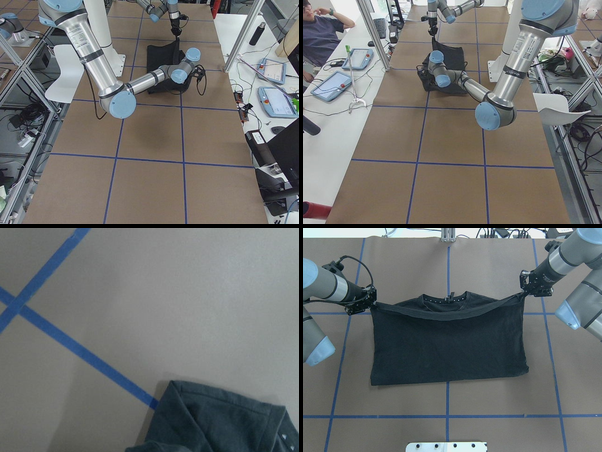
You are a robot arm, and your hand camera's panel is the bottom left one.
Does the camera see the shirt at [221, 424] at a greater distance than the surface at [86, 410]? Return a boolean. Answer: true
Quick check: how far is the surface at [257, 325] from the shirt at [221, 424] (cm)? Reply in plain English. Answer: distance from the surface at [257, 325] to the shirt at [221, 424] is roughly 12.5 centimeters
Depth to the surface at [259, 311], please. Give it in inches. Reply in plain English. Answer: In camera coordinates, the surface at [259, 311] has a depth of 12.4 inches.
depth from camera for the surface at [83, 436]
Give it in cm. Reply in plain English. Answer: Relative to the camera, the surface at [83, 436] sits at a depth of 23.9 centimeters.
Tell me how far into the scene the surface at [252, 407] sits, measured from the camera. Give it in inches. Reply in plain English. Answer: The surface at [252, 407] appears at a camera distance of 11.8 inches.
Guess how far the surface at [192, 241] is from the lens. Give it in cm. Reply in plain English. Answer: The surface at [192, 241] sits 28.5 centimeters from the camera.
